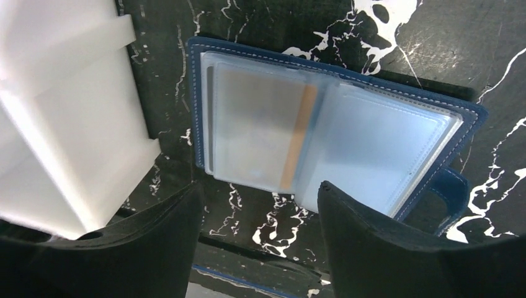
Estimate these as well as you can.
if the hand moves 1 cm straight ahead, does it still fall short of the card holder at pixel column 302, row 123 Yes.
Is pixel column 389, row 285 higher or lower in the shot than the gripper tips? Lower.
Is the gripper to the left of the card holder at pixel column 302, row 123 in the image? Yes.
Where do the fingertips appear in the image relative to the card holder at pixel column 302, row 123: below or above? Below.
